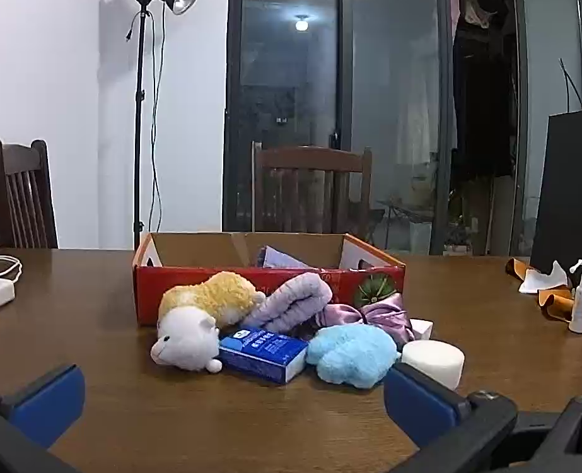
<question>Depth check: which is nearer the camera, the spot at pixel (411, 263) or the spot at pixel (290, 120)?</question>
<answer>The spot at pixel (411, 263)</answer>
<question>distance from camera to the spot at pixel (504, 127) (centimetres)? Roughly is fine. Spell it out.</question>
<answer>Two hundred fifty-nine centimetres</answer>
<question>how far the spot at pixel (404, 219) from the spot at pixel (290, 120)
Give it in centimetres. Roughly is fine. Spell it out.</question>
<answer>Eighty-two centimetres</answer>
